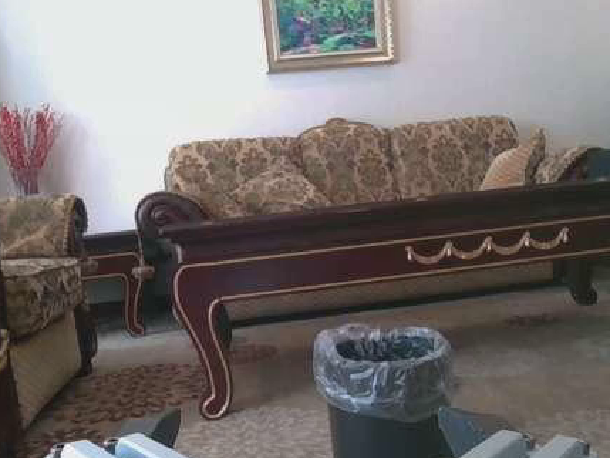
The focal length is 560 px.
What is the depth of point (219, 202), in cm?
271.3
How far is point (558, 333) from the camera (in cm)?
193.2
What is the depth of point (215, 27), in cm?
334.8
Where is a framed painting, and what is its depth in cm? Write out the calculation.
Location: (326, 9)
Edge pixels: (261, 16), (393, 6)
Size in the image = sqrt((393 - 261)**2 + (16 - 6)**2) = 132 px
Physical size ~ 81.2 cm
Depth = focal length * physical size / size in the image = 560 * 81.2 / 132 = 344.5 cm
